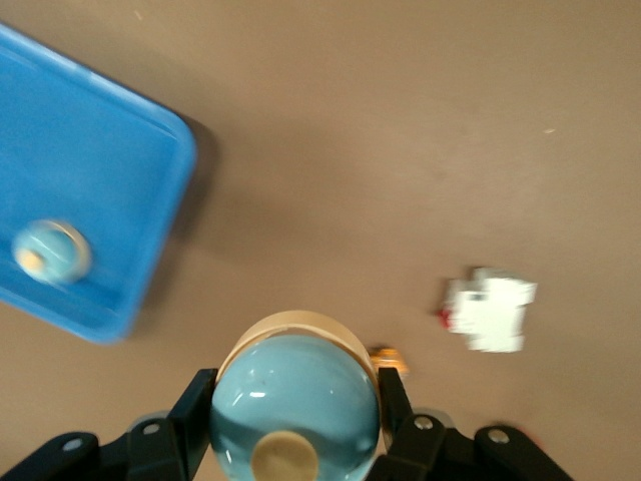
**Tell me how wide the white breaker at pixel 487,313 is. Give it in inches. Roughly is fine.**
3in

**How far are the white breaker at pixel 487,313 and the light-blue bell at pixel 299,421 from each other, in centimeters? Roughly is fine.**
31cm

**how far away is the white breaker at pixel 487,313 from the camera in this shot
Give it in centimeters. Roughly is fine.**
38cm

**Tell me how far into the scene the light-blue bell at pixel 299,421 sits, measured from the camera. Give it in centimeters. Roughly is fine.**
12cm

